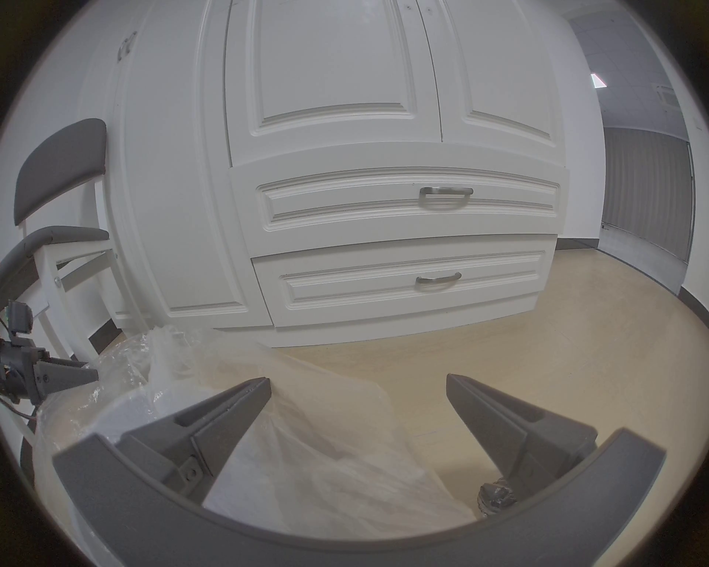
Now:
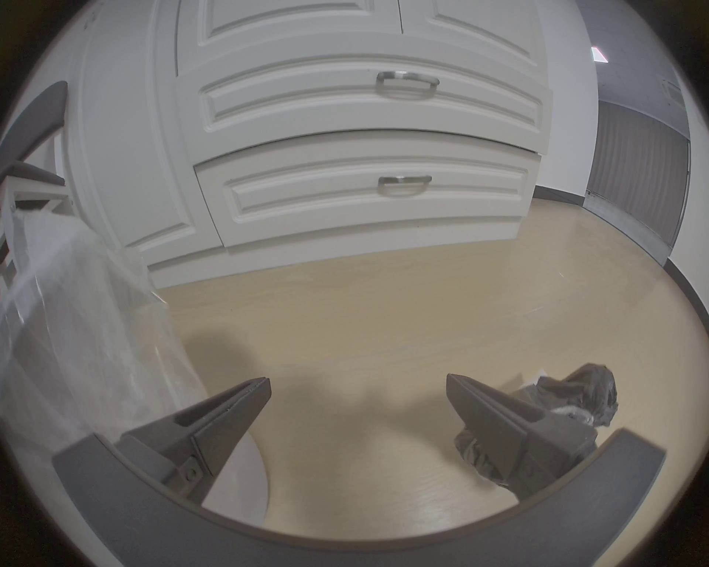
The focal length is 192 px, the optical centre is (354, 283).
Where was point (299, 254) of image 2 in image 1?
[341, 335]
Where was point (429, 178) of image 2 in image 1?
[459, 275]
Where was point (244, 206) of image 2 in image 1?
[296, 297]
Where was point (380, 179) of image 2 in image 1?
[417, 279]
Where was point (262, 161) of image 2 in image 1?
[316, 262]
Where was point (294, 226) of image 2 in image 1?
[340, 315]
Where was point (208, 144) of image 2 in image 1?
[266, 242]
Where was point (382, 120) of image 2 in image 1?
[422, 231]
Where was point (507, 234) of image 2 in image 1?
[526, 307]
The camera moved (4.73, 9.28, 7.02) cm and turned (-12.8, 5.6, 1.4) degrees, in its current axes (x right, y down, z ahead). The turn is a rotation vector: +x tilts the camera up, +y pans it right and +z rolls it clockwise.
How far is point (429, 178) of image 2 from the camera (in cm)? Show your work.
Match in image 1: (459, 275)
Lens distortion: too large to triangulate
Estimated depth: about 33.5 cm
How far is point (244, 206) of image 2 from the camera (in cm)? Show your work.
Match in image 1: (296, 297)
Lens distortion: too large to triangulate
Estimated depth: about 32.8 cm
